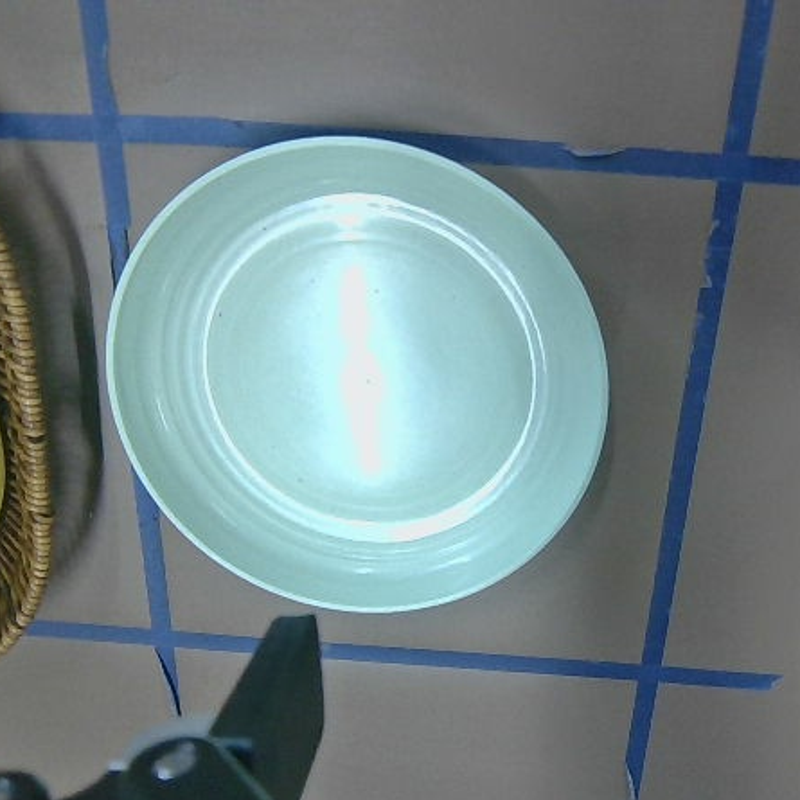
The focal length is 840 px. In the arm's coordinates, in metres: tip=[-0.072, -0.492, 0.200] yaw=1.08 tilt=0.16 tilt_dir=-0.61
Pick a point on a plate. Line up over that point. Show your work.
Plate: pixel (358, 369)
Where the gripper would land: (557, 356)
Offset right in the image ~ -0.081 m
Offset up in the image ~ -0.007 m
Image right, in the arm's axes = (cos(yaw), sin(yaw)) = (cos(1.08), sin(1.08)) = (0.471, 0.882)
Image up, in the arm's axes = (-sin(yaw), cos(yaw)) = (-0.882, 0.471)
Move = offset right * image right + offset up * image up = -0.081 * (0.471, 0.882) + (-0.007) * (-0.882, 0.471) = (-0.032, -0.075) m
Goal = tip + move = (-0.072, -0.492) + (-0.032, -0.075) = (-0.104, -0.567) m
Length of the move = sqrt((-0.032)**2 + (-0.075)**2) = 0.082 m
Lined up before the move (within 0.02 m)? 0.082 >= 0.02, so no
